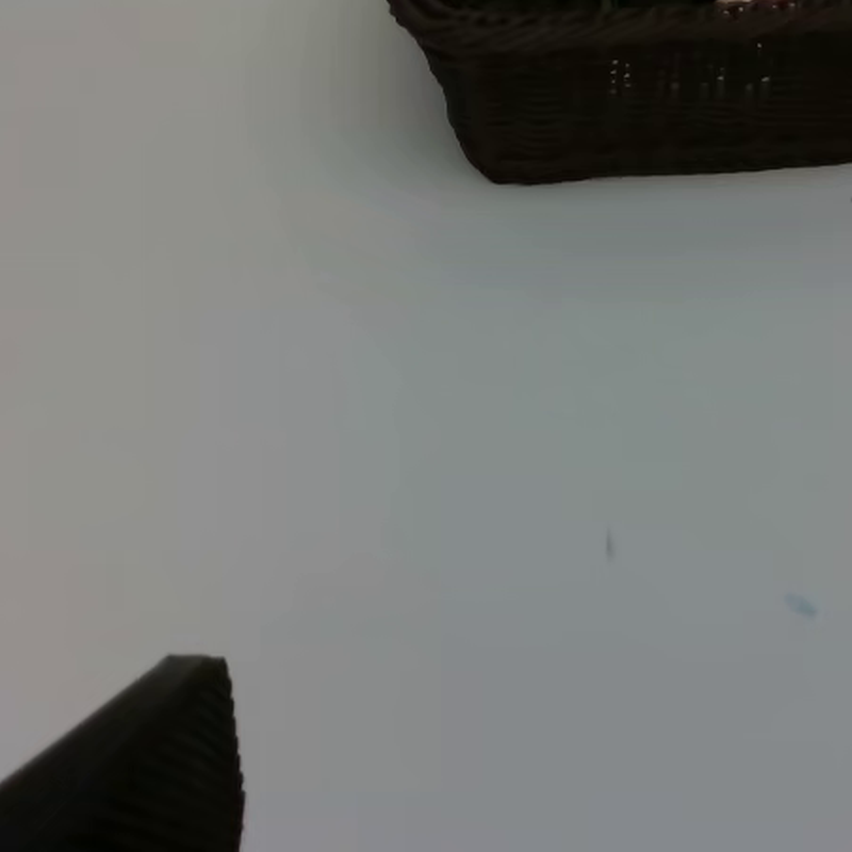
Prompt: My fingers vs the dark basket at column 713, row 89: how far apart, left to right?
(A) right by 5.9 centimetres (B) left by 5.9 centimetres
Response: A

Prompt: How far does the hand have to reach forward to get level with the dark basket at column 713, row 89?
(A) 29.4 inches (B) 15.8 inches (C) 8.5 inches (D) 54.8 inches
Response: B

